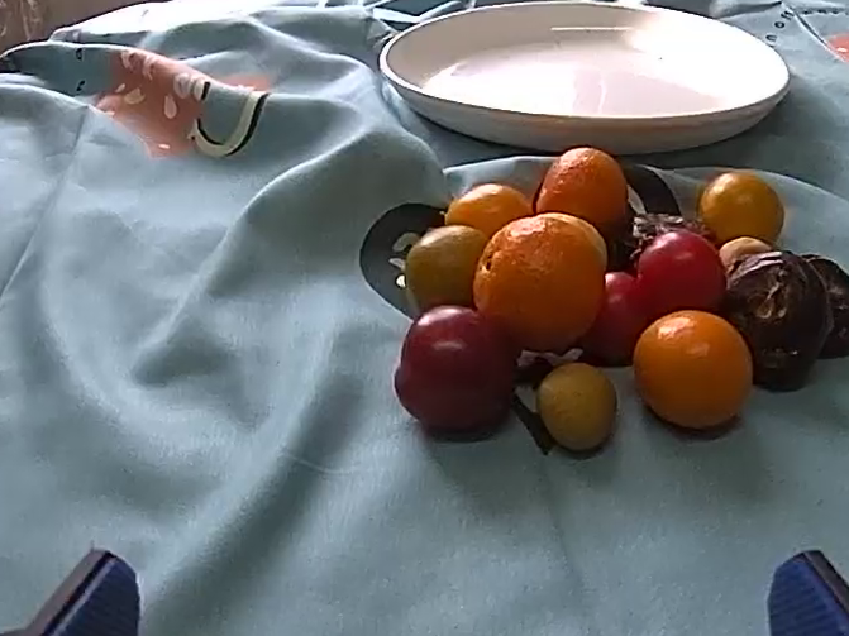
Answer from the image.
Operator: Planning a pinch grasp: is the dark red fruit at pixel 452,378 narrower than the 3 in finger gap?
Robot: yes
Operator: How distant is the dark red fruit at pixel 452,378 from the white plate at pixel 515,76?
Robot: ~12.6 in
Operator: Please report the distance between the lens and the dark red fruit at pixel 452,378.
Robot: ~9.4 in
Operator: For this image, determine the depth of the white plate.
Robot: ~19.6 in
